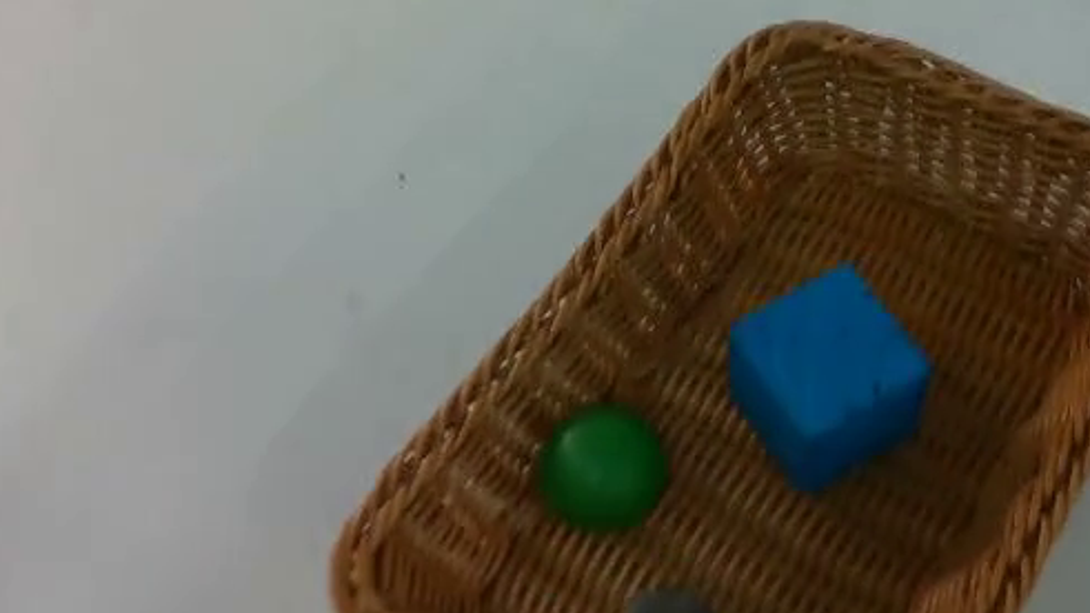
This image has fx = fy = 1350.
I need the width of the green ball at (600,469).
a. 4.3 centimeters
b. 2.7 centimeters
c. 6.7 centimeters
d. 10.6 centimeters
a
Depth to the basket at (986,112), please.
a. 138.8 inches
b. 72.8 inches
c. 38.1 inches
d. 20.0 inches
d
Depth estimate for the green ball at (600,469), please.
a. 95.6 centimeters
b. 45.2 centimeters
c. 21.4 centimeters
b
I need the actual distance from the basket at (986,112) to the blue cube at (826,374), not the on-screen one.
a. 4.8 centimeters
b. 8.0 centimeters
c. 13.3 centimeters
c
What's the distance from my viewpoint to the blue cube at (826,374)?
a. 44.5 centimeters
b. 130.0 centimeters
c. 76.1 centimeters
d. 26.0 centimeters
a
